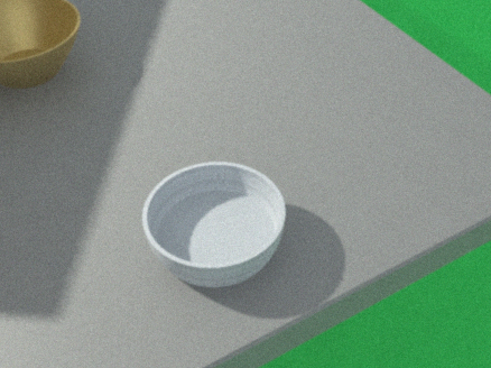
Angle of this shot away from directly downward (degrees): 45
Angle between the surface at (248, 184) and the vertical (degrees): 11
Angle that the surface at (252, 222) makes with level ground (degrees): 0
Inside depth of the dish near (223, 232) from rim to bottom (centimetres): 2
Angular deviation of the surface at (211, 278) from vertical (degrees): 13
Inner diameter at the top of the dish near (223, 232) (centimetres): 8
